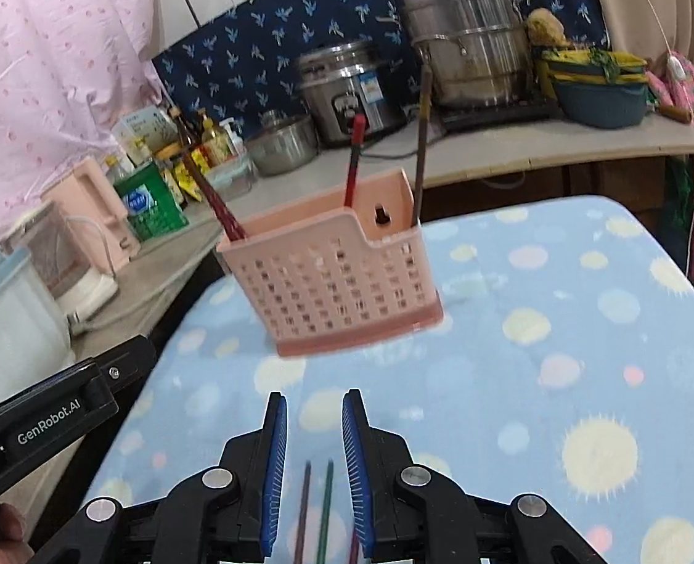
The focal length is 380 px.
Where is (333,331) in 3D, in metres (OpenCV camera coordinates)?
(-0.014, 0.050, 0.386)

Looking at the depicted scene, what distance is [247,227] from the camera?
39.0cm

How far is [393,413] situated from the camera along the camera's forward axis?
30.8cm

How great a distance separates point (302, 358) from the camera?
403 mm

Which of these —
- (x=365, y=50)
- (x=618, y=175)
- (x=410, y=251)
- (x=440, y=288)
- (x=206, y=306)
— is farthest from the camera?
(x=365, y=50)

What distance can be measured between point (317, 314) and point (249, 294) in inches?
2.78

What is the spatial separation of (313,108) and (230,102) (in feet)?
1.479

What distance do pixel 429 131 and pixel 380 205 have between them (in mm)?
568

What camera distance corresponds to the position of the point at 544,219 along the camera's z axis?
46.6cm

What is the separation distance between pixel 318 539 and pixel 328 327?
0.207m

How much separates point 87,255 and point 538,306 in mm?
750

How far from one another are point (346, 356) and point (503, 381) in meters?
0.160

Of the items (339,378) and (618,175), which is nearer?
(339,378)

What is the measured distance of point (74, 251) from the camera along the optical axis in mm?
629

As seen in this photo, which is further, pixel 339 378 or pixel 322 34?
pixel 322 34

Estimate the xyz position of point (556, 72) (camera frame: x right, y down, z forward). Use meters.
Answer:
(0.438, -0.435, 0.613)

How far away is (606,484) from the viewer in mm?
188

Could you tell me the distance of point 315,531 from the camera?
237mm

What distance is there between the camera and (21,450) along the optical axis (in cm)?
7.3

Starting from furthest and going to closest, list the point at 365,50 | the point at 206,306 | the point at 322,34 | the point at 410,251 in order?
the point at 322,34 > the point at 365,50 > the point at 206,306 > the point at 410,251

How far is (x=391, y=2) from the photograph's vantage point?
2.925ft

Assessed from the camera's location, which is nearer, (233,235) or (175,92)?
(233,235)

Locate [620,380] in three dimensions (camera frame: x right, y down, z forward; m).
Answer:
(0.226, 0.073, 0.246)
